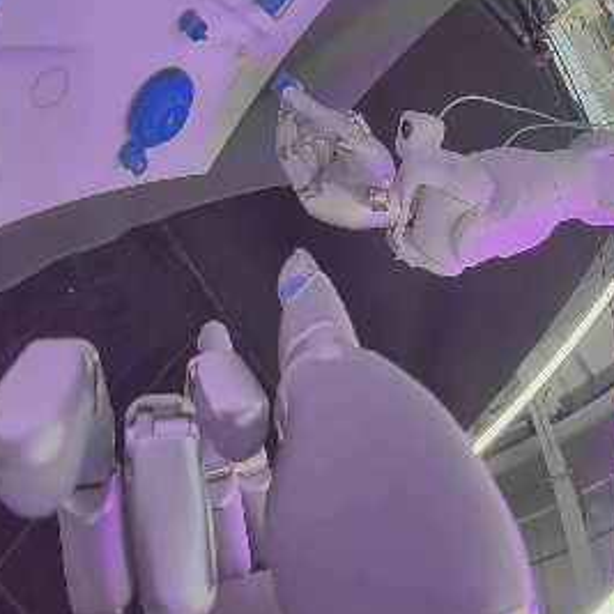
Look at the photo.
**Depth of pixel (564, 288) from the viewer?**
Pixel (564, 288) sits about 118.3 centimetres away.

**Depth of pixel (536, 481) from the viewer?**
Pixel (536, 481) sits about 222.5 centimetres away.

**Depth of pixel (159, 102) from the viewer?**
Pixel (159, 102) sits about 21.5 centimetres away.

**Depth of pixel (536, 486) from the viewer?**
Pixel (536, 486) sits about 219.5 centimetres away.

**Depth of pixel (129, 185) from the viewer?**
Pixel (129, 185) sits about 27.8 centimetres away.

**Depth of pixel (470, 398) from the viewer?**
Pixel (470, 398) sits about 119.9 centimetres away.

